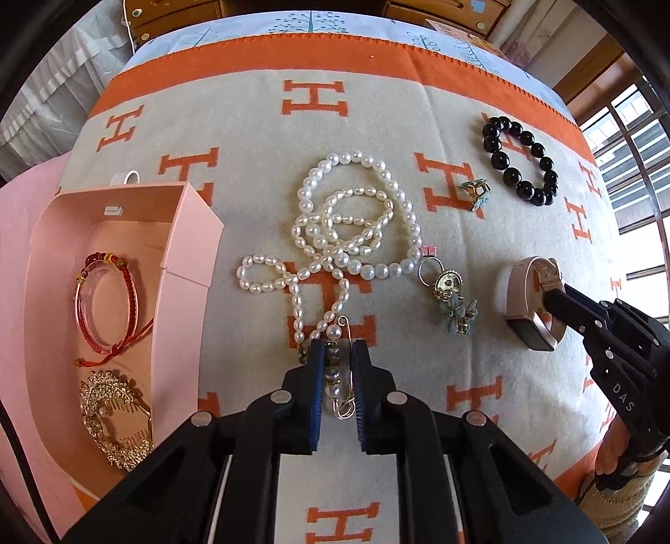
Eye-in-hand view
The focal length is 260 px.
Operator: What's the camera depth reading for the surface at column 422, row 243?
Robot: 14.1 centimetres.
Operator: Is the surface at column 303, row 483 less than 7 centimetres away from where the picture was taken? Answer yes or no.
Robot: No.
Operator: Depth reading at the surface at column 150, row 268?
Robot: 12.2 centimetres.
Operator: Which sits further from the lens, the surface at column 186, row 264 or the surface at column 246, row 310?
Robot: The surface at column 246, row 310.
